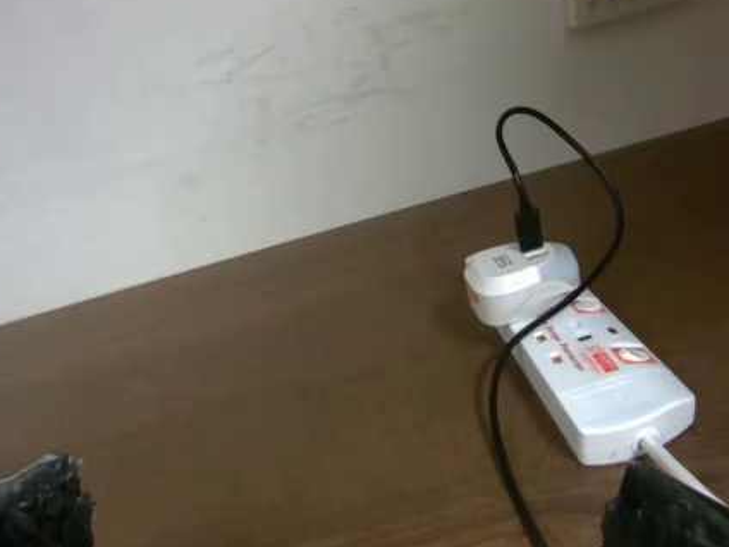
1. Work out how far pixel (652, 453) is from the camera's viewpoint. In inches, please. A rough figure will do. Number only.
11
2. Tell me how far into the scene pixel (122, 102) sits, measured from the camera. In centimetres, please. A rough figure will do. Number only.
54
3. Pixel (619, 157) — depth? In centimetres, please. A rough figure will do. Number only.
62
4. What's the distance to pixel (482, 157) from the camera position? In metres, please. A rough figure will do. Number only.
0.62
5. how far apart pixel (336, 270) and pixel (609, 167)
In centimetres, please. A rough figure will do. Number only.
32
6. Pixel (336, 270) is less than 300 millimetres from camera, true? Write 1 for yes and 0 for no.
0
